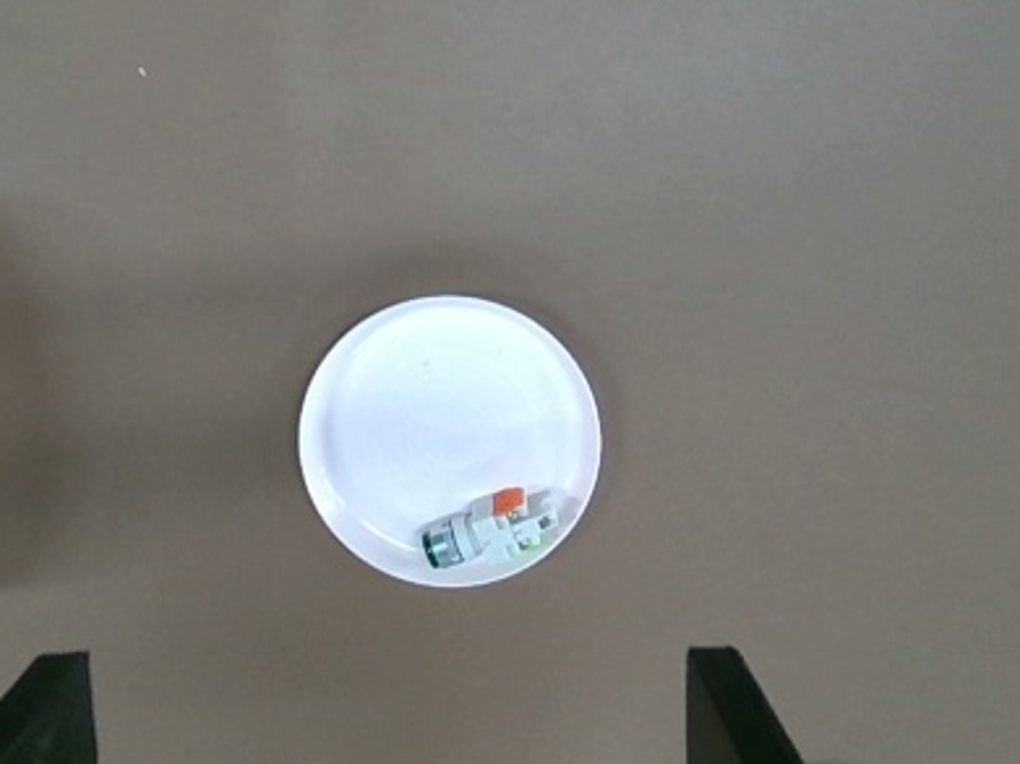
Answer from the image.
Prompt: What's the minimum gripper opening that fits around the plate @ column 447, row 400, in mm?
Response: Looks like 183mm.

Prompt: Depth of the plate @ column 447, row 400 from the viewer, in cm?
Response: 62.7cm.

